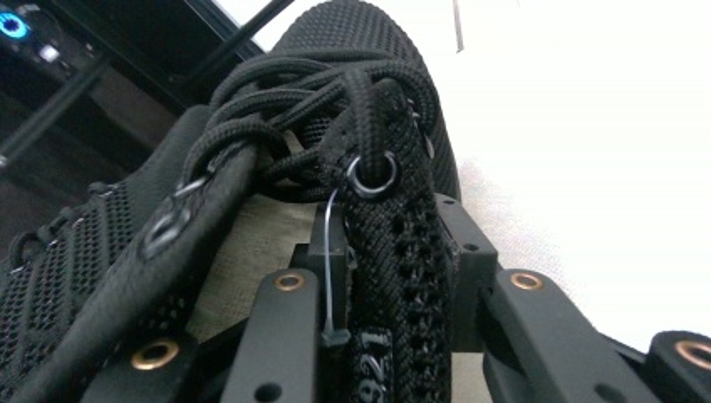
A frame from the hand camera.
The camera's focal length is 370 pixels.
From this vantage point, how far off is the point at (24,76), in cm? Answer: 104.6
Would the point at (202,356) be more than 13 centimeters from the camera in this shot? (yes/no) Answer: no
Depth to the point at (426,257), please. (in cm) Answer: 7.6
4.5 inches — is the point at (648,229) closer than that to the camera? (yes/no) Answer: no
